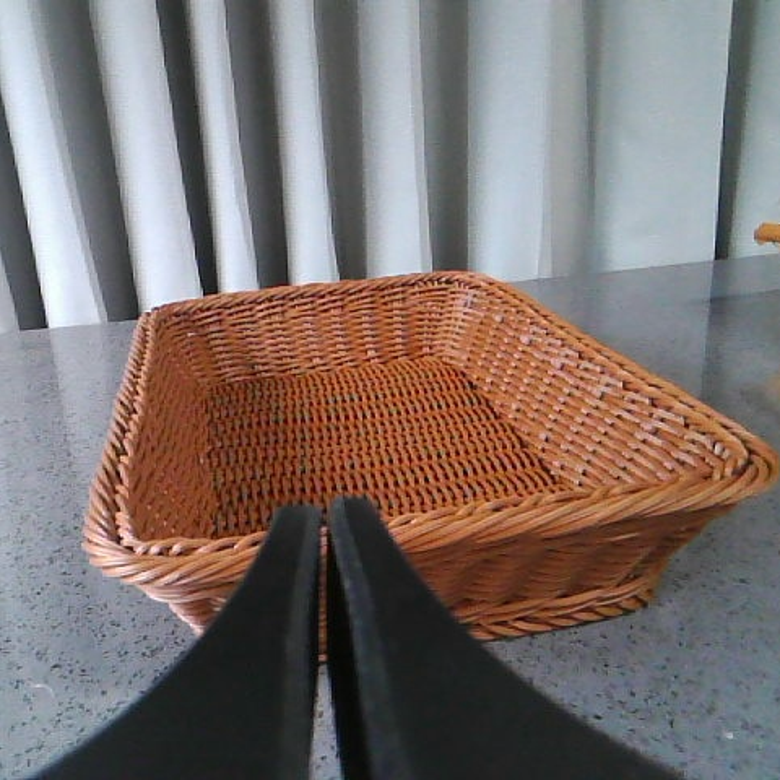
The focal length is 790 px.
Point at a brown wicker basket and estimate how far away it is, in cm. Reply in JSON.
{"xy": [434, 423], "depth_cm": 45.9}
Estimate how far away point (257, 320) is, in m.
0.550
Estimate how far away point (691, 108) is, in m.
0.752
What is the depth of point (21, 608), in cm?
33.7
